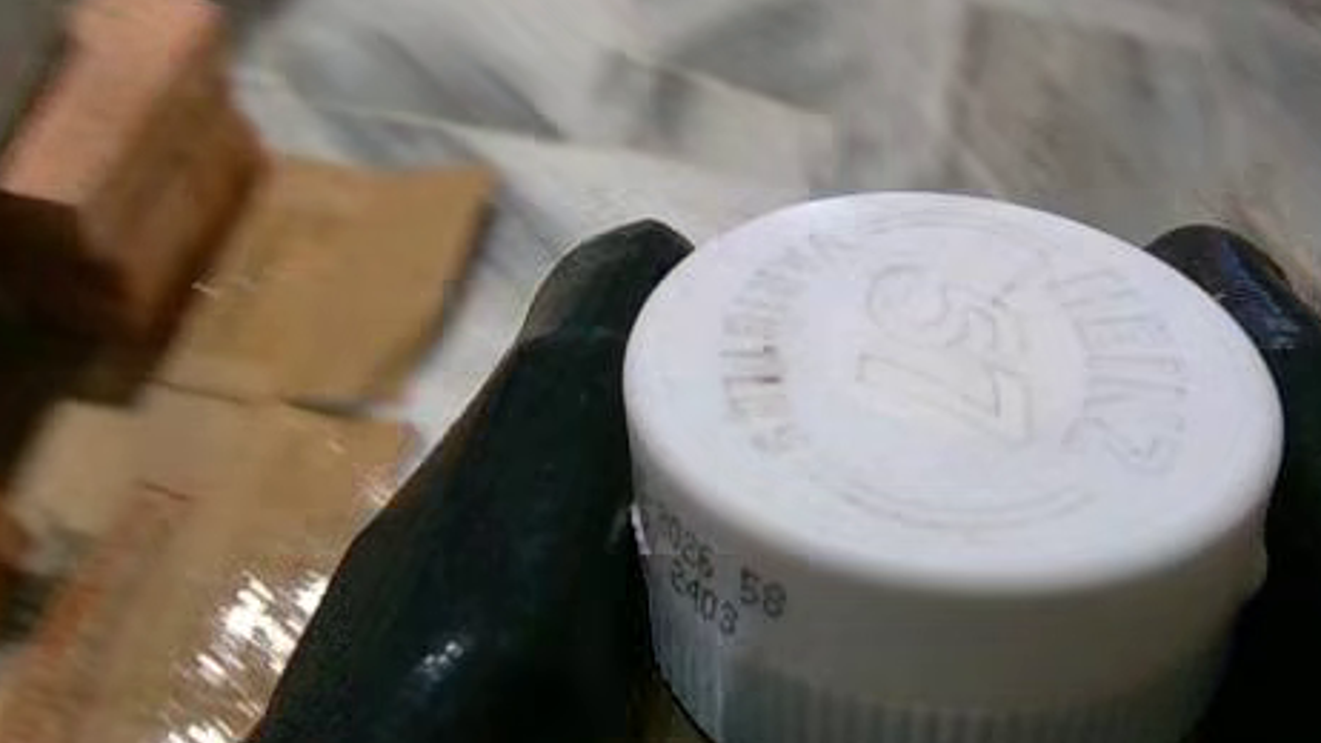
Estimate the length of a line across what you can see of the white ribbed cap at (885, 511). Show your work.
True span ≈ 3.3 cm
Edges: (636, 511), (1265, 511)
Span in pixels = 1265 - 636 = 629 px
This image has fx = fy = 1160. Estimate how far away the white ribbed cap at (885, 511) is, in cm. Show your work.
Distance from the camera = focal length * true span / span in pixels = 1160 * 3.3 / 629 = 6.1 cm
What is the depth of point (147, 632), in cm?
75.1
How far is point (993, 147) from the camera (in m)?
1.152
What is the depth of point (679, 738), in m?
0.067
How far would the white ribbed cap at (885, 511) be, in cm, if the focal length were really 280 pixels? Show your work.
Distance from the camera = focal length * true span / span in pixels = 280 * 3.3 / 629 = 1.5 cm
